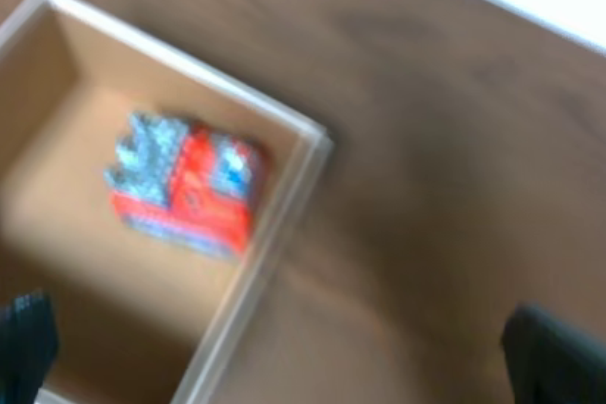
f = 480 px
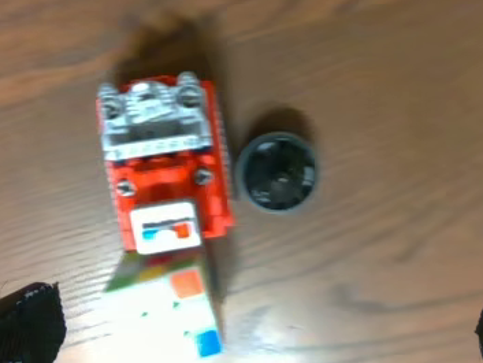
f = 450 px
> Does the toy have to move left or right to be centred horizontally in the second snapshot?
right
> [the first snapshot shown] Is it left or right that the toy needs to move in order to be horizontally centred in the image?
right
